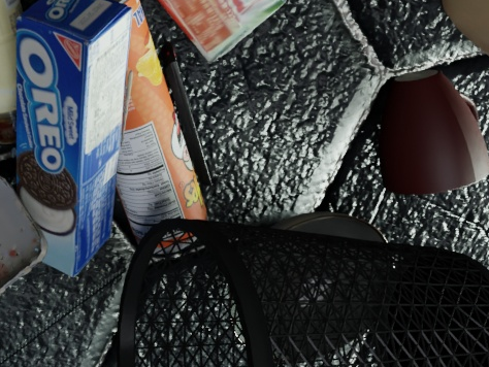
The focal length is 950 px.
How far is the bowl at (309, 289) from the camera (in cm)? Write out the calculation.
Edges: (286, 218), (336, 352)
Physical size ≈ 12.5 cm
Size in the image = √((336 − 286)² + (352 − 218)²) = 143 px
Depth = focal length × physical size / size in the image = 950 × 12.5 / 143 = 83.0 cm
